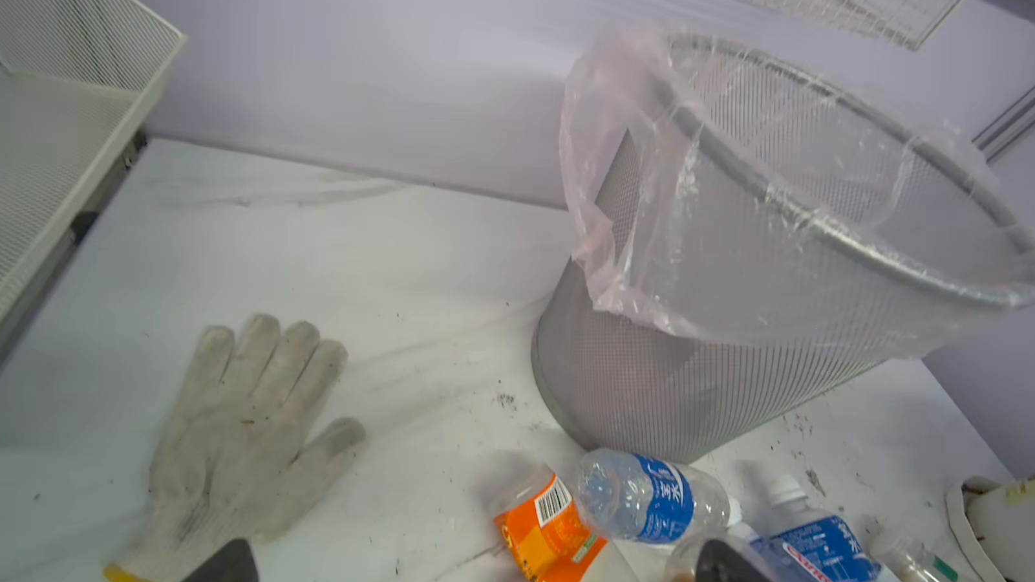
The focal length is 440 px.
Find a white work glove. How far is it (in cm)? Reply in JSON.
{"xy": [239, 478], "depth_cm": 32.4}
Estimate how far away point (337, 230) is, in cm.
51.0
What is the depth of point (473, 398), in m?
0.425
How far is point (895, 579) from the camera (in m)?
0.381
